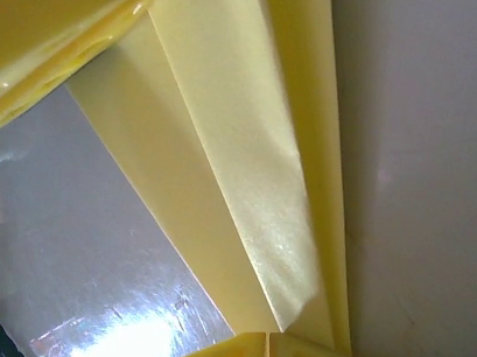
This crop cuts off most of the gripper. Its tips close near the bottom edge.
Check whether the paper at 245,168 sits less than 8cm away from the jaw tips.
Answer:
yes
